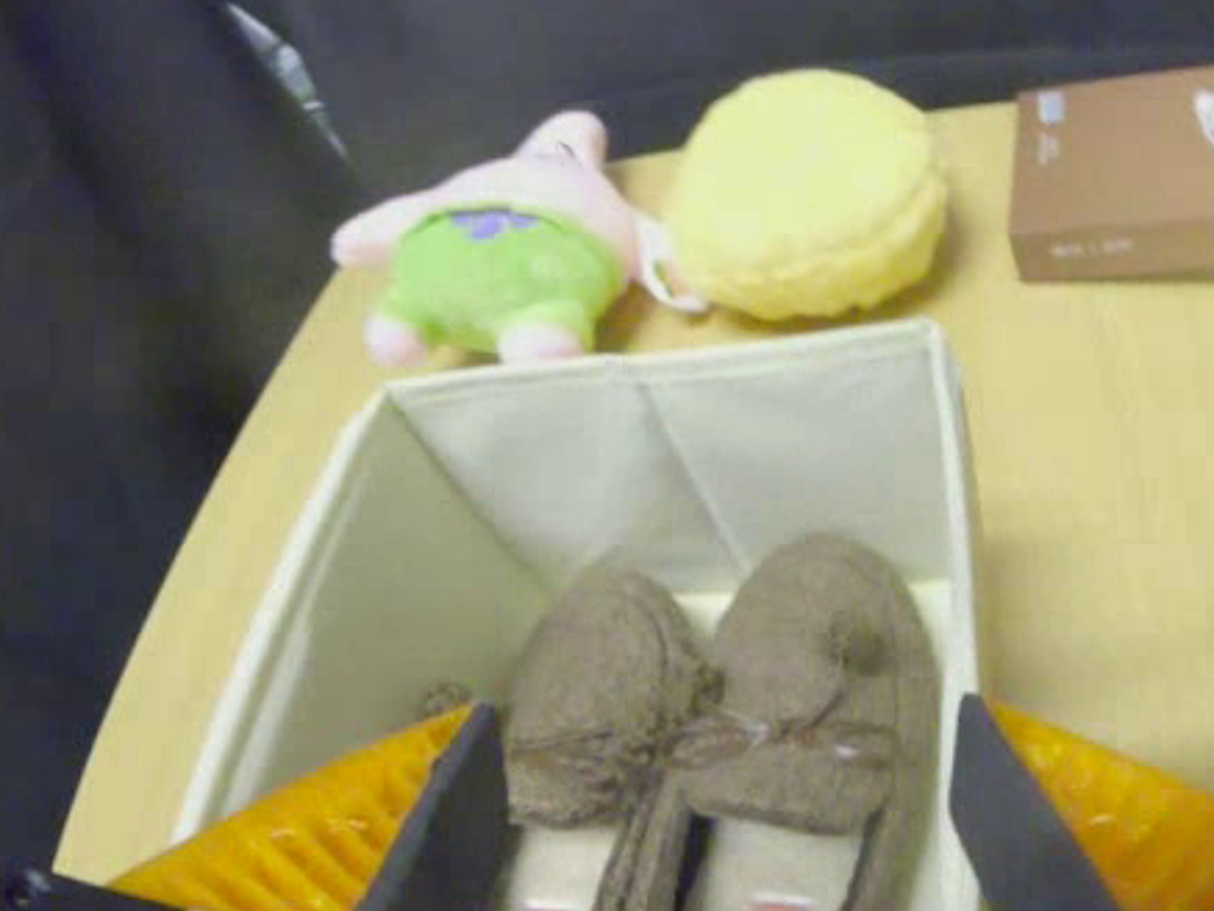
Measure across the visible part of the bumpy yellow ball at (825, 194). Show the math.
Physical size ≈ 14.9 cm
Edges: (673, 194), (945, 194)
Size in the image = 945 - 673 = 272 px
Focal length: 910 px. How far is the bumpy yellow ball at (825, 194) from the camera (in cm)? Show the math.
Depth = focal length · physical size / size in the image = 910 · 14.9 / 272 = 49.8 cm
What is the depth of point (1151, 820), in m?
0.099
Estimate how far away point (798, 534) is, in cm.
33.6
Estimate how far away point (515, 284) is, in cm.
49.4
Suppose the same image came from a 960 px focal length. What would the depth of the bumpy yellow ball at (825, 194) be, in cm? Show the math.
Depth = focal length · physical size / size in the image = 960 · 14.9 / 272 = 52.6 cm
